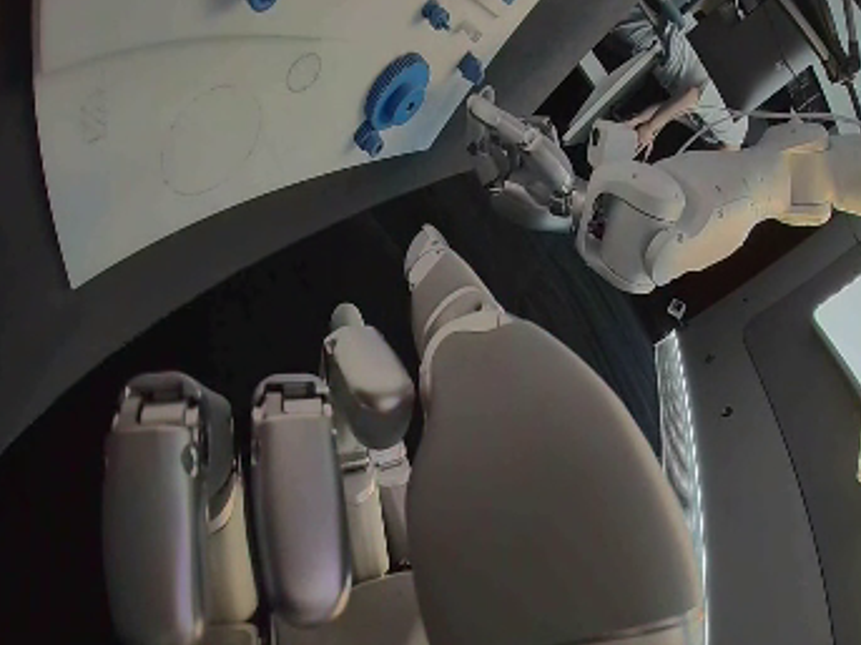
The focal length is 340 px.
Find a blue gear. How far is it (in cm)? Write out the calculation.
Pixel: (400, 89)
Edge pixels: (371, 125), (423, 61)
Span in the image = √((423 - 371)² + (125 - 61)²) = 82 px
Actual span ≈ 5.9 cm
Distance = focal length · actual span / span in the image = 340 · 5.9 / 82 = 24.5 cm
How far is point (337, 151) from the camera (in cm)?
25.6
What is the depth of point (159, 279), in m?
0.186
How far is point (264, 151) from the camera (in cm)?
18.6
